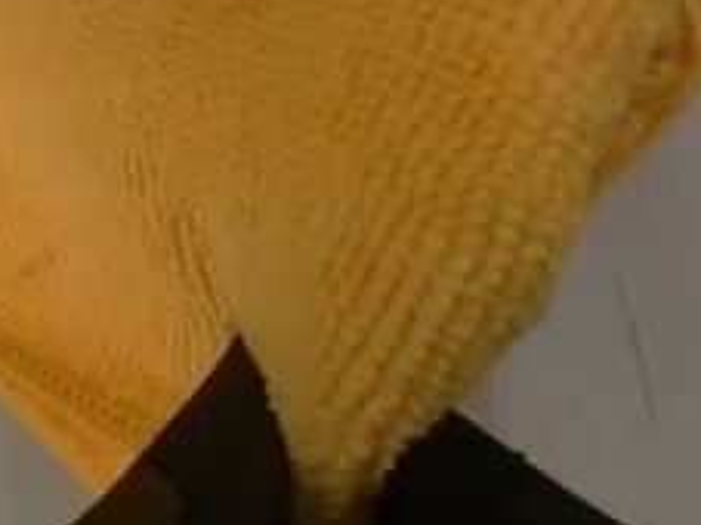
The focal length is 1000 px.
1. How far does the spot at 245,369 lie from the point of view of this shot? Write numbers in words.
ninety-five millimetres
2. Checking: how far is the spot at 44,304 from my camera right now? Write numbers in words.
one hundred forty-seven millimetres
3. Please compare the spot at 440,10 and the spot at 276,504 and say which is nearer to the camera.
the spot at 276,504
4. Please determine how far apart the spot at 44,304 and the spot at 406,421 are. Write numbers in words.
eighty-two millimetres
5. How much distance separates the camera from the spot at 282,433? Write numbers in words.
eighty millimetres
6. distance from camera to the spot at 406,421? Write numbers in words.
eighty-two millimetres
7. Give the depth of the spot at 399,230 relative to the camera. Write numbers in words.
ninety-three millimetres
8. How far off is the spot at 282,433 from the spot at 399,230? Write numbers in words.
twenty-three millimetres
